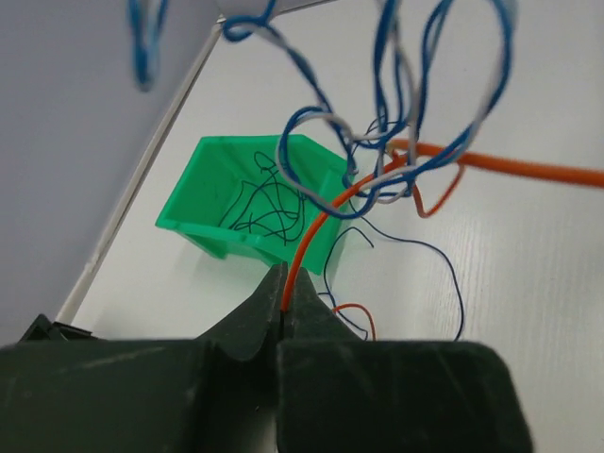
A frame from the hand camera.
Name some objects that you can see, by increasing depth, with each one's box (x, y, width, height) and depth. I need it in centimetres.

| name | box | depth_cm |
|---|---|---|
| dark blue cable | [218, 151, 88, 94] | 40.9 |
| green plastic bin | [156, 135, 190, 139] | 45.8 |
| blue and white cable | [127, 0, 41, 92] | 60.5 |

